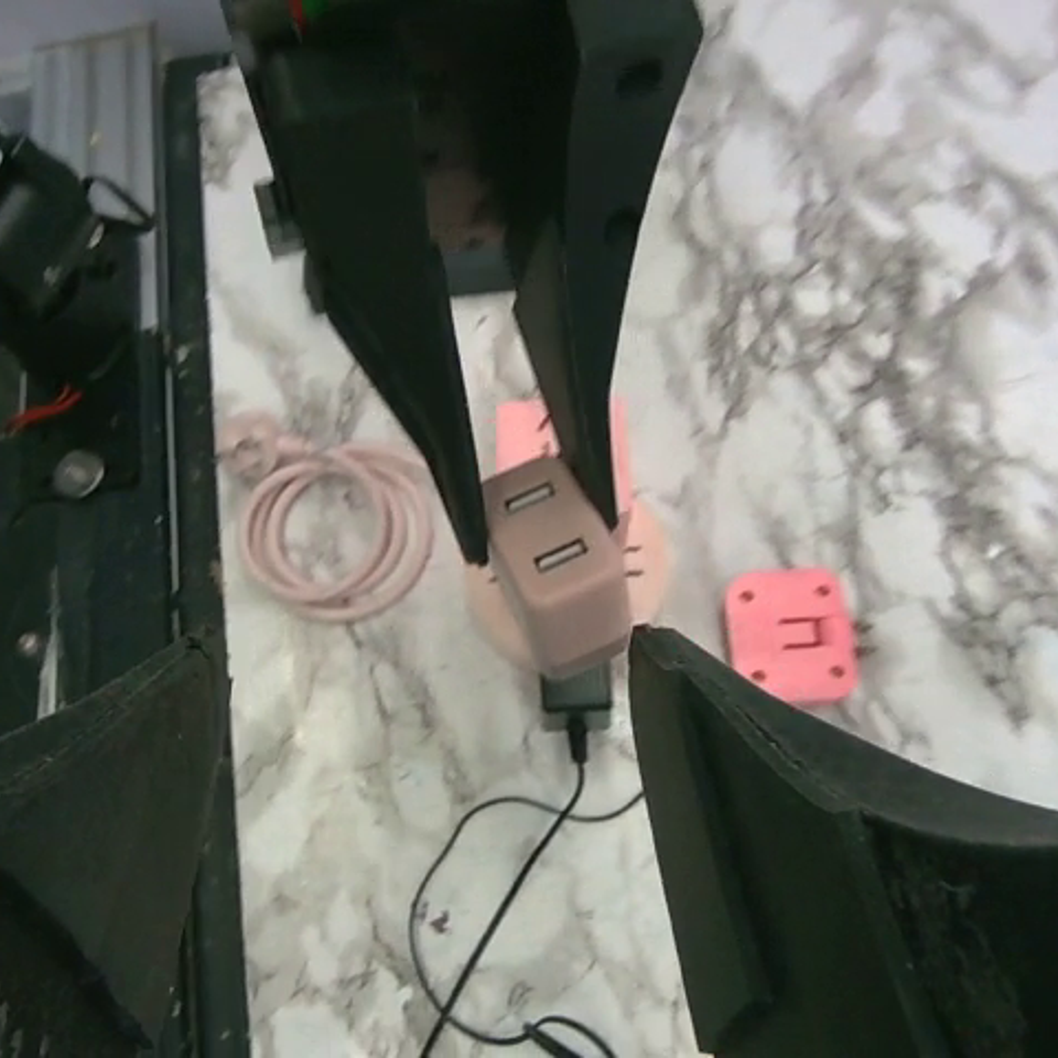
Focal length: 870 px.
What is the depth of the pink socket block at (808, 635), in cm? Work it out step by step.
Actual size ≈ 5.8 cm
Edges: (730, 644), (853, 631)
Size in pixels = √((853 - 730)² + (644 - 631)²) = 124 px
Depth = focal length × actual size / size in pixels = 870 × 5.8 / 124 = 40.7 cm
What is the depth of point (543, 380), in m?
0.205
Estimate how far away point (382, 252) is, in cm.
15.4
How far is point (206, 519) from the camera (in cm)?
49.4
